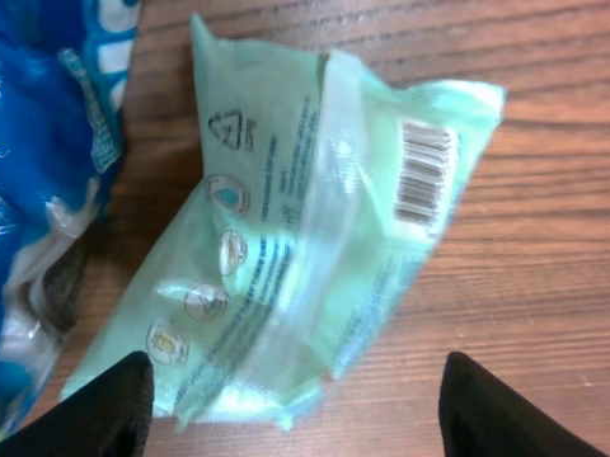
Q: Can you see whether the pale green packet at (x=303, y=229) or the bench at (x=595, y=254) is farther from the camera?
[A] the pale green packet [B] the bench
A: [B] the bench
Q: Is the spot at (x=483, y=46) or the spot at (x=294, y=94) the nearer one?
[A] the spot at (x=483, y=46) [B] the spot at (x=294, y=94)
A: [B] the spot at (x=294, y=94)
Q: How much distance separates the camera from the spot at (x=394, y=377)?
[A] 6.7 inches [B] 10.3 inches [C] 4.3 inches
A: [A] 6.7 inches
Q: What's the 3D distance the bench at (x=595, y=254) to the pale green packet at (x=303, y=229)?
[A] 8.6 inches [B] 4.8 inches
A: [B] 4.8 inches
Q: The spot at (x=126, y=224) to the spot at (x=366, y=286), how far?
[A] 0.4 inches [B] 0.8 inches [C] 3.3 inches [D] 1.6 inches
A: [C] 3.3 inches
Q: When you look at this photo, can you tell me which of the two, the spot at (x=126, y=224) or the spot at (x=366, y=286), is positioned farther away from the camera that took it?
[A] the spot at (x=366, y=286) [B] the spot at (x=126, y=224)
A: [B] the spot at (x=126, y=224)
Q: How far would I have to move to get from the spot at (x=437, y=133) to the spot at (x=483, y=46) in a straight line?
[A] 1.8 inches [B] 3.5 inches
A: [A] 1.8 inches
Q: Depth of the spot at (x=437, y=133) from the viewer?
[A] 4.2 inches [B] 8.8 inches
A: [A] 4.2 inches
